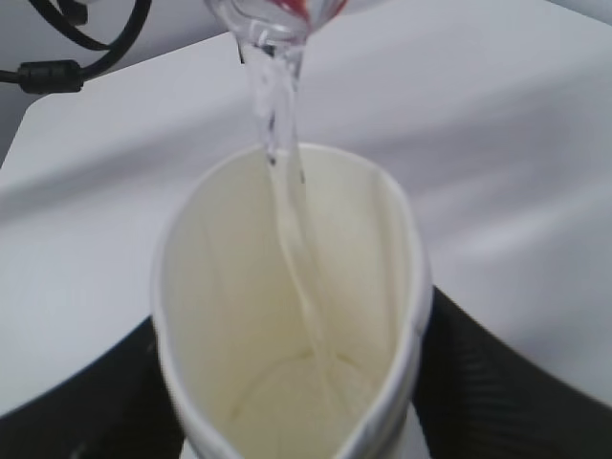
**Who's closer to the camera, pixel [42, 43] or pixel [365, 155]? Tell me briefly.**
pixel [365, 155]

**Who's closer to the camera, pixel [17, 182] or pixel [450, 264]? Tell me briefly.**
pixel [450, 264]

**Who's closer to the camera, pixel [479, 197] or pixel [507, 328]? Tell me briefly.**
pixel [507, 328]

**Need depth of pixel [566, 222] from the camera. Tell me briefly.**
It's roughly 27.3 cm from the lens.

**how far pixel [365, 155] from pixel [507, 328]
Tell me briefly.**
About 17.9 cm apart.

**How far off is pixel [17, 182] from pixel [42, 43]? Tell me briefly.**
Straight line: 25.0 cm.

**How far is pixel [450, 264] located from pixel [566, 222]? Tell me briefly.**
They're about 7.1 cm apart.

